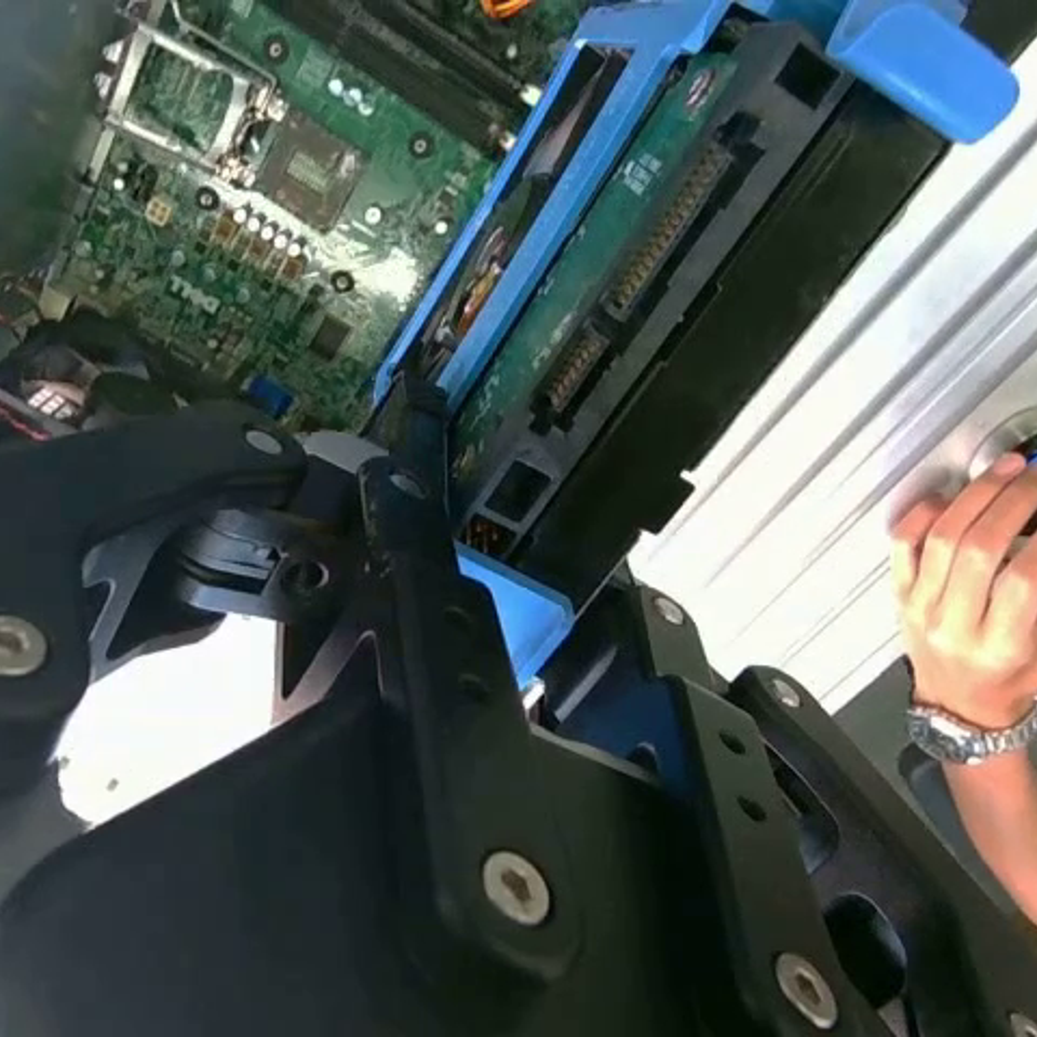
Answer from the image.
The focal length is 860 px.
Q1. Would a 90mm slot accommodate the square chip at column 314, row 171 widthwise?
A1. yes

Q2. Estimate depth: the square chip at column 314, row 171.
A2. 399mm

